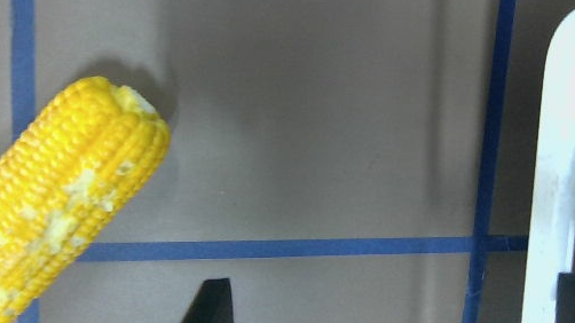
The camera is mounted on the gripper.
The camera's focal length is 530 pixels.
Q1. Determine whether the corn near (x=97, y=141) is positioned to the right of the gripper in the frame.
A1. nope

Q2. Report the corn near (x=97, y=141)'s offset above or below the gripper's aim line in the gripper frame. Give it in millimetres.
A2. up 32 mm

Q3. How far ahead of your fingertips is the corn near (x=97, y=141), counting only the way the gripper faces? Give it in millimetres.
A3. approx. 62 mm

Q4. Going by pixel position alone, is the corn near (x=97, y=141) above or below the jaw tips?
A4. above

